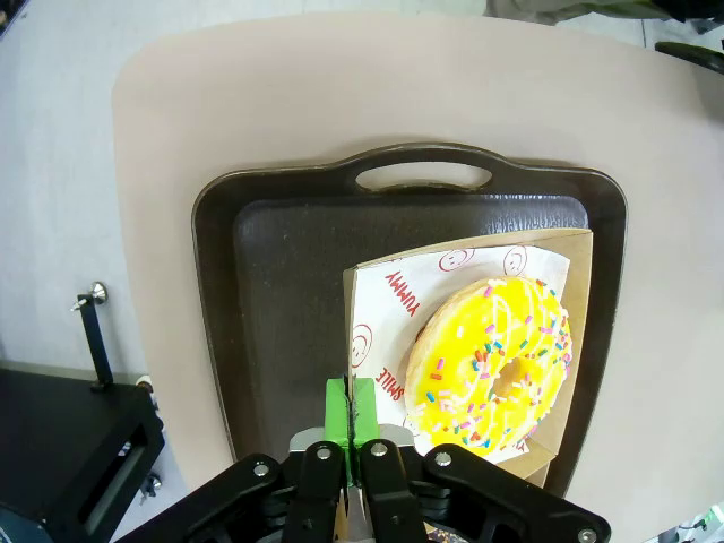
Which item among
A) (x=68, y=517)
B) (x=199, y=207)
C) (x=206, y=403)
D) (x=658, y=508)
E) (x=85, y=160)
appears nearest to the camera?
(x=199, y=207)

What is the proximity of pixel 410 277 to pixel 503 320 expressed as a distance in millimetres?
43

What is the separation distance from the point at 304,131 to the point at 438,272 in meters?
0.146

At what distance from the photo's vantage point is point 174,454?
320mm

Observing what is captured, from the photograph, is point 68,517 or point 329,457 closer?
point 329,457

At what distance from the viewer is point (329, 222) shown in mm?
262

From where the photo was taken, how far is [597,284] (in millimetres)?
264

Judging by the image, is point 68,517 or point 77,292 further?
point 77,292

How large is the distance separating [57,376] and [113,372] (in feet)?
0.941

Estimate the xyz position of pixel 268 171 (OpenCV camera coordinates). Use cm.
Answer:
(-5.5, -6.2, 23.3)

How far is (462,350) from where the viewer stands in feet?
0.505

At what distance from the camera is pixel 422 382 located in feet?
0.511

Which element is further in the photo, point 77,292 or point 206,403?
point 77,292

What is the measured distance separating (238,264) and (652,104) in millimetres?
337

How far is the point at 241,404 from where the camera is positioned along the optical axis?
28.6 centimetres

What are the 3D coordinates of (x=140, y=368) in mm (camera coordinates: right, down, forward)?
(-746, 310, 1228)

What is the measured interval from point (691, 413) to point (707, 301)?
138mm

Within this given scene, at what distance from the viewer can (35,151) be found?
1.016 meters

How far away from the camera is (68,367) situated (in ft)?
4.013

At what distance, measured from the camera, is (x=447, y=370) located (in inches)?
6.06

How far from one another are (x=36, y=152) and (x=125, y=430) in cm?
95.8

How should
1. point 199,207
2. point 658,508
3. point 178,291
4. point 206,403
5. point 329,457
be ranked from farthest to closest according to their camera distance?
point 658,508, point 206,403, point 178,291, point 199,207, point 329,457

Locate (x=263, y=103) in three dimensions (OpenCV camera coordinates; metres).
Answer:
(-0.063, -0.112, 0.244)
